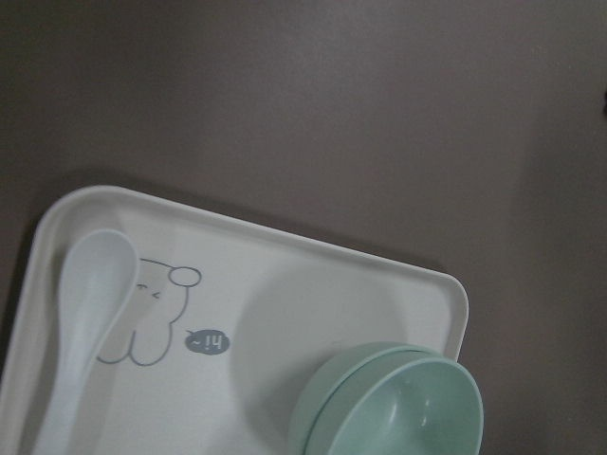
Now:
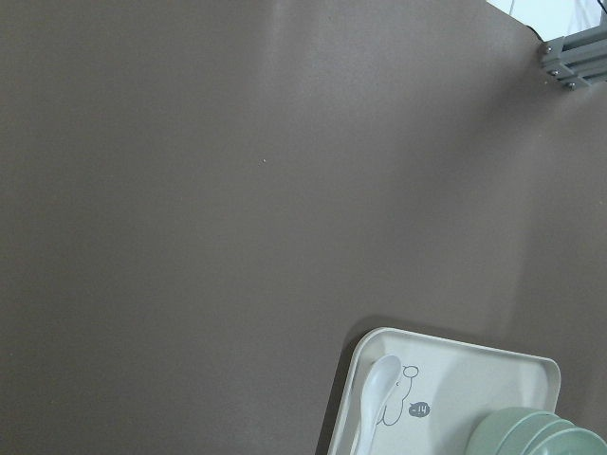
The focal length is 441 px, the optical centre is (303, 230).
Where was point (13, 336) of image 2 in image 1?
out of view
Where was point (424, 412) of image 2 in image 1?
[218, 347]
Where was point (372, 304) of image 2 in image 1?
[92, 151]
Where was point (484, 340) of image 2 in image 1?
[332, 238]
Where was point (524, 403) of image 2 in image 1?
[411, 342]
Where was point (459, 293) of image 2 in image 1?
[281, 154]
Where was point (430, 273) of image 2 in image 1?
[218, 112]
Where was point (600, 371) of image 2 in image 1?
[536, 302]
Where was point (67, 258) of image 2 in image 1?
out of view
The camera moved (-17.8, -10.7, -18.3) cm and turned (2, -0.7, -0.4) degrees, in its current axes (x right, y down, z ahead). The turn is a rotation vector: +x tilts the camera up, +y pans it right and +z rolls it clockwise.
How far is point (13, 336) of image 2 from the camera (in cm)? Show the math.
In image 1: out of view, so can't triangulate
Depth by eye ≈ 30.0 cm
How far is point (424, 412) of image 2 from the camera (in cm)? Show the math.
In image 1: (218, 347)
Lens distortion: small
With the camera's turn undone = (218, 347) rotated by (-2, 0.7, 0.4) degrees = (222, 363)
Shift in x = 222 − 424 = -202 px
Pixels from centre = 222 − 303 = -81 px
Depth = (focal length × move right − pixels from centre × move ahead) / shift = (441 × (-17.8) − (-81) × (-18.3)) / (-202) = (-7849.8 − 1482.3) / (-202) = -9332.1 / (-202) = 46.2 cm
